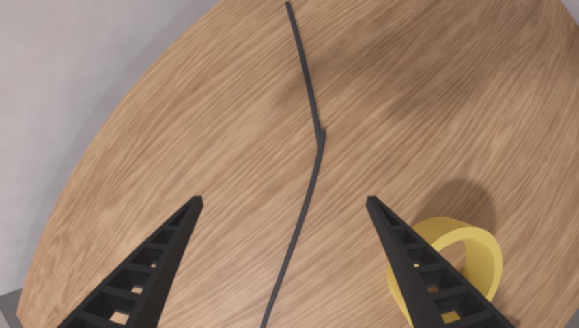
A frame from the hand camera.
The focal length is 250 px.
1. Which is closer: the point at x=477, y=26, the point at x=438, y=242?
the point at x=438, y=242
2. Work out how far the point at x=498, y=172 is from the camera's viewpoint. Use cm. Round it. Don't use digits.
nineteen centimetres
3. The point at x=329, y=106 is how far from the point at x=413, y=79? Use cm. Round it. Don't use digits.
eight centimetres
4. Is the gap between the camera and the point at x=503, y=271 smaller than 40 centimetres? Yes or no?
yes
